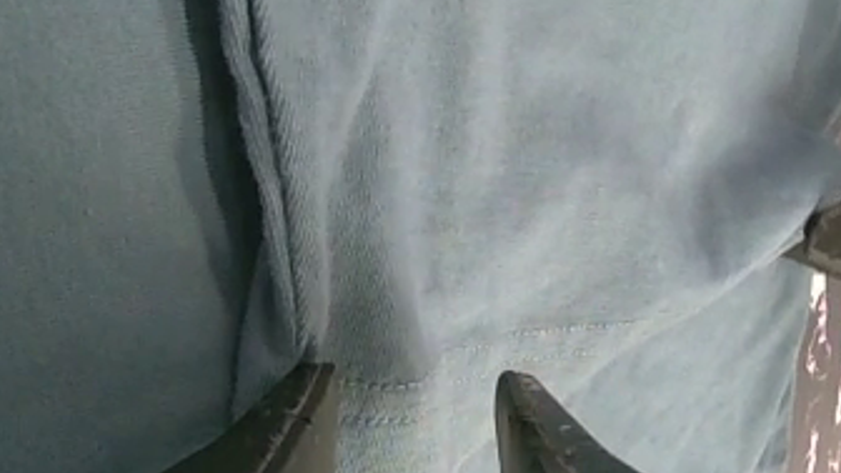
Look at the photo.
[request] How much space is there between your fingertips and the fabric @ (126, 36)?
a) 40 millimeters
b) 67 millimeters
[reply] b
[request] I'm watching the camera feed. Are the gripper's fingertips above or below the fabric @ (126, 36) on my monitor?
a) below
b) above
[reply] a
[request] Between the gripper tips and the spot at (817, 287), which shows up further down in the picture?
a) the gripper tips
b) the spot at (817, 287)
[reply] a
